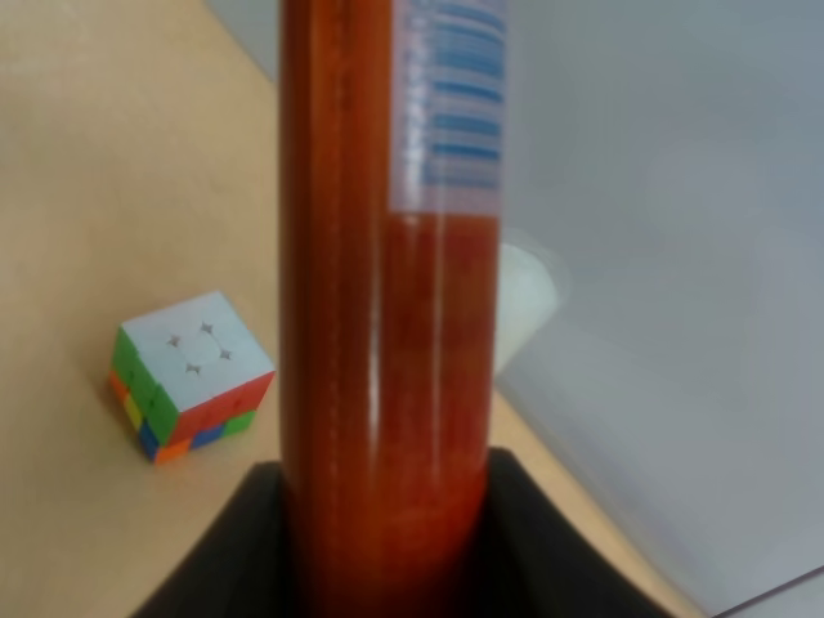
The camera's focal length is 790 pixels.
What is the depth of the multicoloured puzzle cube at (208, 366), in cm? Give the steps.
Actual size ≈ 7.6 cm
Edge pixels: (122, 401), (259, 346)
Apparent size = √((259 − 122)² + (401 − 346)²) = 148 px
Distance = focal length × actual size ÷ apparent size = 790 × 7.6 ÷ 148 = 40.6 cm
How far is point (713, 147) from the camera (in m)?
0.404
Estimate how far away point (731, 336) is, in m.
0.429
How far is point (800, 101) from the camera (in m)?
0.368
